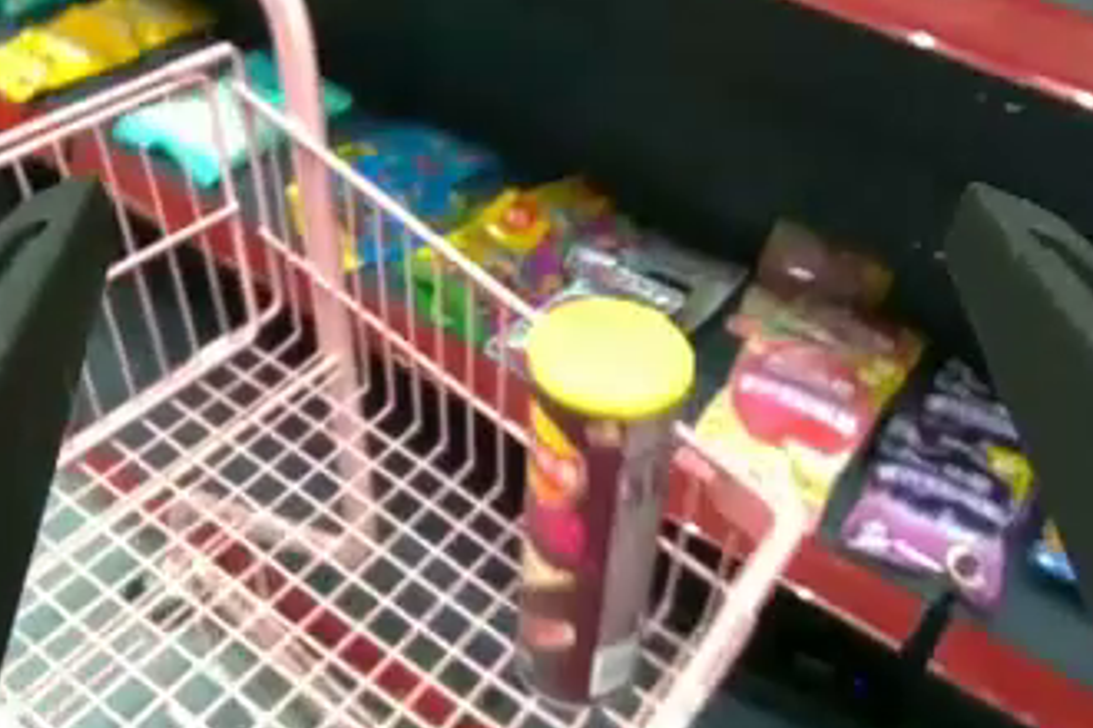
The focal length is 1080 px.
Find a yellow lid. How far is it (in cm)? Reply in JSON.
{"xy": [607, 349], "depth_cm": 46.2}
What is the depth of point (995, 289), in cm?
11.9
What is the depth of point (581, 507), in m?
0.465
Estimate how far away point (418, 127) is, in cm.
108.9
